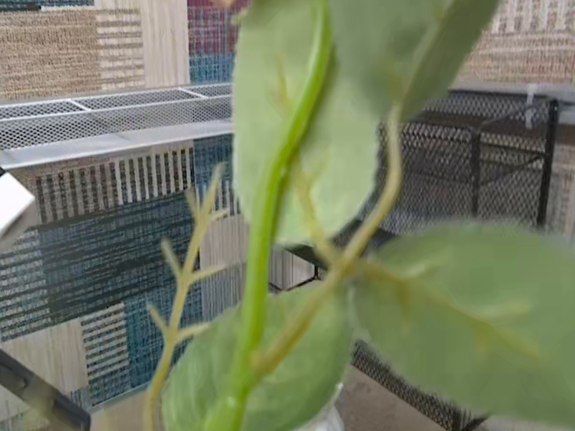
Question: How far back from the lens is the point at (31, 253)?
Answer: About 0.595 m.

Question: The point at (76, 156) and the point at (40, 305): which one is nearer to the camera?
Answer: The point at (76, 156).

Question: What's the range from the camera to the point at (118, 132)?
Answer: About 0.589 m.

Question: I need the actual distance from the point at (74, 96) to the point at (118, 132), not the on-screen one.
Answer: About 0.076 m.

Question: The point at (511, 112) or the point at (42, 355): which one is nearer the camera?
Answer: The point at (511, 112).

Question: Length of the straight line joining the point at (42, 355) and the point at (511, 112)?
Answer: About 0.637 m.

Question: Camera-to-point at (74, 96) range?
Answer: About 0.588 m.

